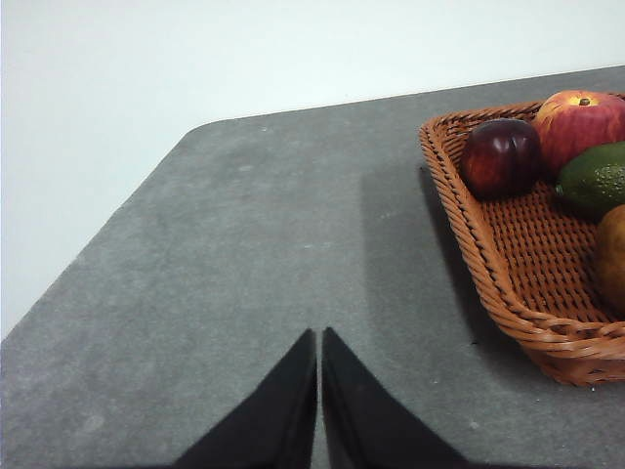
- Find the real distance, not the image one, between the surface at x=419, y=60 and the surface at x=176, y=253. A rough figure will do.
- 48 cm
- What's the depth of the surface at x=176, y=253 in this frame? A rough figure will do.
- 40 cm
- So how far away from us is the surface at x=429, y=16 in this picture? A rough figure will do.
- 64 cm
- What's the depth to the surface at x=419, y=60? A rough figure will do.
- 67 cm
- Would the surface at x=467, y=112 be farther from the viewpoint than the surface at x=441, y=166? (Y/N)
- Y
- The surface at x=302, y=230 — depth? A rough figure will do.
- 41 cm
